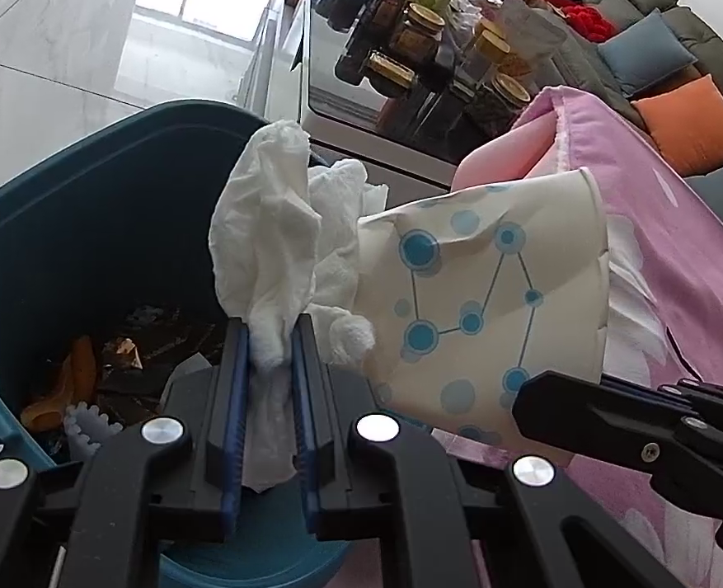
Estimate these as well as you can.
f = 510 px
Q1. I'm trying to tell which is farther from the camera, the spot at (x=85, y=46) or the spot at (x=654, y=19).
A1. Ranking the spot at (x=85, y=46) and the spot at (x=654, y=19) by depth, the farther comes out as the spot at (x=654, y=19).

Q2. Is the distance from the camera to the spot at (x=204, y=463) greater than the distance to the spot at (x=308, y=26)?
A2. No

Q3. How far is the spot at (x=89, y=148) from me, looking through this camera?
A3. Looking through the camera, the spot at (x=89, y=148) is about 18.1 centimeters away.

